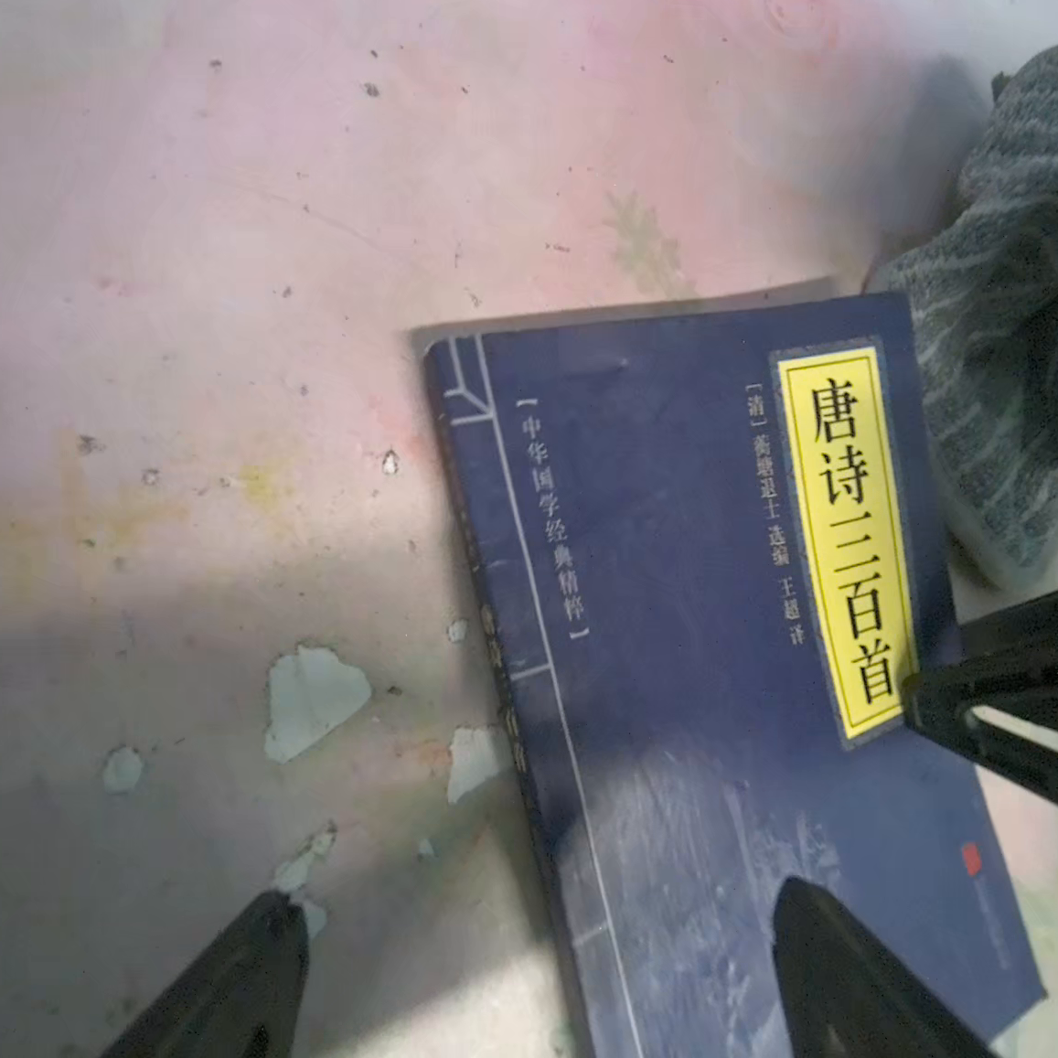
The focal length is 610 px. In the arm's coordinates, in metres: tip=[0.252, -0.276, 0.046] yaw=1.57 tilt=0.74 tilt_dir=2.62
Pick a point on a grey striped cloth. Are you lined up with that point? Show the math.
Grey striped cloth: pixel (1056, 339)
Going straight down, the gripper lands at: (475, 840)
Gap right in the picture ≈ 0.174 m
Gap up in the picture ≈ 0.121 m
Picture right, in the arm's axes = (cos(yaw), sin(yaw)) = (cos(1.57), sin(1.57)) = (0.001, 1.000)
Picture up, in the arm's axes = (-sin(yaw), cos(yaw)) = (-1.000, 0.001)
Move = gap right · picture right + gap up · picture up = 0.174 · (0.001, 1.000) + 0.121 · (-1.000, 0.001) = (-0.121, 0.174) m
New position = tip + move = (0.252, -0.276) + (-0.121, 0.174) = (0.131, -0.102) m
Distance to move = √((-0.121)² + 0.174²) = 0.212 m
Lined up (within 0.02 m)? 0.212 ≥ 0.02, so no
